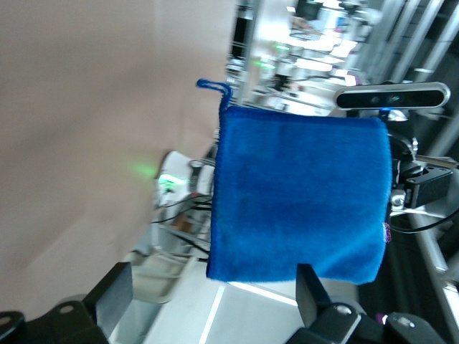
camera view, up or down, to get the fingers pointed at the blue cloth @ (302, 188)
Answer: up
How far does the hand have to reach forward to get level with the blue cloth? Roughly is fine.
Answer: 4 centimetres
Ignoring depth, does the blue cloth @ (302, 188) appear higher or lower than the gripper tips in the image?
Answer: higher
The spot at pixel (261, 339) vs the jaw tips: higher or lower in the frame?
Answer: lower
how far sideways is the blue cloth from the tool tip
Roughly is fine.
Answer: right 6 centimetres
